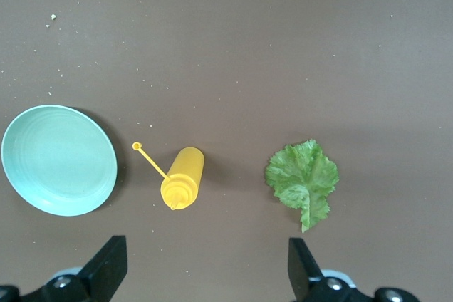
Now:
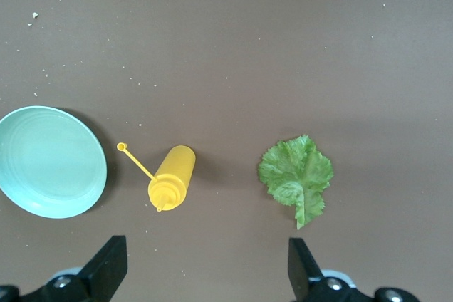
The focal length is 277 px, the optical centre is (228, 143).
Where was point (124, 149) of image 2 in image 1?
[139, 148]
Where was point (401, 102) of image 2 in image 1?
[406, 110]
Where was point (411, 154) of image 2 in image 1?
[415, 161]
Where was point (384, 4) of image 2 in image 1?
[391, 15]
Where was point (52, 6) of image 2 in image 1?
[70, 8]
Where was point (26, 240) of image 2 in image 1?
[34, 237]
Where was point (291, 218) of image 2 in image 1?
[296, 221]
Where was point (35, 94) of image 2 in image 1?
[50, 93]
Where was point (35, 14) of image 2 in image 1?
[53, 16]
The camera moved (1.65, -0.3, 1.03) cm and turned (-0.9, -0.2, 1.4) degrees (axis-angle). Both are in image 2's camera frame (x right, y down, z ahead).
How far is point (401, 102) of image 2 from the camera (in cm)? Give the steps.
Match in image 1: (406, 110)
Lens distortion: small
Without the rotation = (406, 110) rotated by (0.9, 0.2, -1.4) degrees = (407, 101)
Shift in x = 407 − 401 = 6 px, too small to triangulate
Estimated depth ≈ 44.9 cm
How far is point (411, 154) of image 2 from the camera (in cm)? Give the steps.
Match in image 1: (415, 161)
Lens distortion: small
Without the rotation = (415, 161) rotated by (0.9, 0.2, -1.4) degrees = (417, 152)
Shift in x = 417 − 411 = 6 px, too small to triangulate
Estimated depth ≈ 47.0 cm
